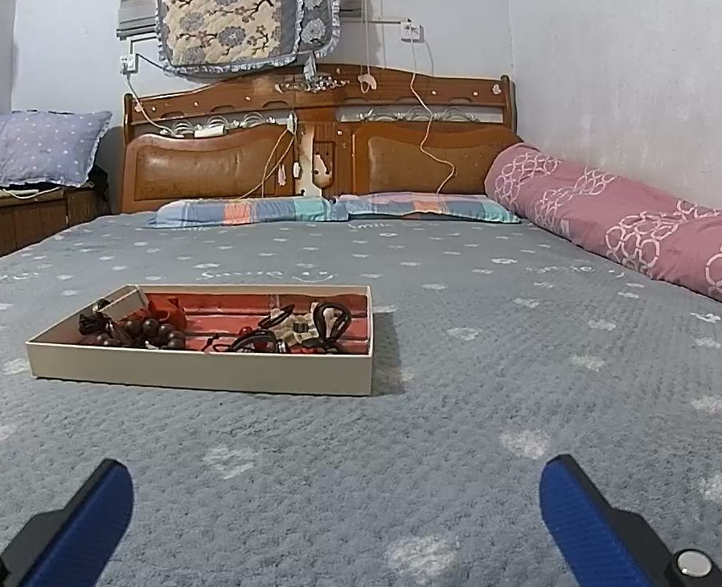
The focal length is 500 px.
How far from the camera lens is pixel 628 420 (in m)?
0.33

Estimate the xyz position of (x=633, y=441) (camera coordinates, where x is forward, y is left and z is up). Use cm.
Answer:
(30.2, -19.5, -10.2)

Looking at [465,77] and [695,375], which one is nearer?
[695,375]

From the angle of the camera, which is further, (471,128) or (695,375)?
(471,128)

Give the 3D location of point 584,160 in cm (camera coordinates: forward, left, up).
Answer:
(156.0, -77.8, 46.6)

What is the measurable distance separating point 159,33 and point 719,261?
89.64 inches

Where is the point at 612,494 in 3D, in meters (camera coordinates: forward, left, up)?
(0.246, -0.148, -0.115)

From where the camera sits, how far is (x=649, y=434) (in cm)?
30.8

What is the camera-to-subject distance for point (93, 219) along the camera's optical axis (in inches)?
77.08

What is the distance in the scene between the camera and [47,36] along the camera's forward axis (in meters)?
1.94

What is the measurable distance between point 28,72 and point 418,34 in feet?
6.52

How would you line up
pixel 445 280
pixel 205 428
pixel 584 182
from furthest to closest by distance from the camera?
pixel 584 182, pixel 445 280, pixel 205 428

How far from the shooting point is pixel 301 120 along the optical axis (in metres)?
2.06

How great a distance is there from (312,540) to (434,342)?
31.5 centimetres

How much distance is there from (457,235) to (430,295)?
0.72 meters

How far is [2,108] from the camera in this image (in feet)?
6.30

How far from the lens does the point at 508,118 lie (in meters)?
2.14

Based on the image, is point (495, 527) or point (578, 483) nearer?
point (578, 483)

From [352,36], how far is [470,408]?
211.0 cm

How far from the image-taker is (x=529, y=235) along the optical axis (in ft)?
4.58

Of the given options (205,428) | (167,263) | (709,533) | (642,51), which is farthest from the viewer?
(642,51)

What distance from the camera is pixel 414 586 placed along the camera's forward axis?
0.630 feet

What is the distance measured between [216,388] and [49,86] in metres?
2.45
